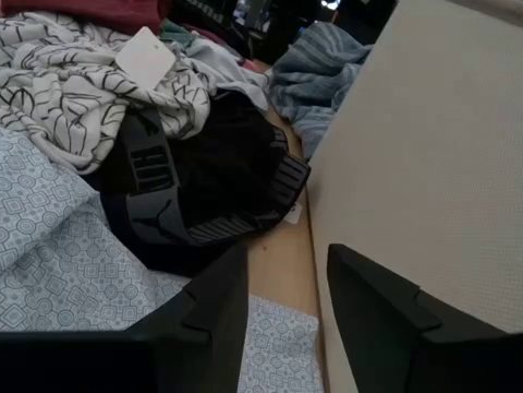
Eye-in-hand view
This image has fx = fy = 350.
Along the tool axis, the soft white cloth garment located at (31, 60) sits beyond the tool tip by 18.2 centimetres.
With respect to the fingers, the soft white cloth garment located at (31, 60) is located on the left.
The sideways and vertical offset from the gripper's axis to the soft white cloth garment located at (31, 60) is 17.7 centimetres left and 6.1 centimetres up.
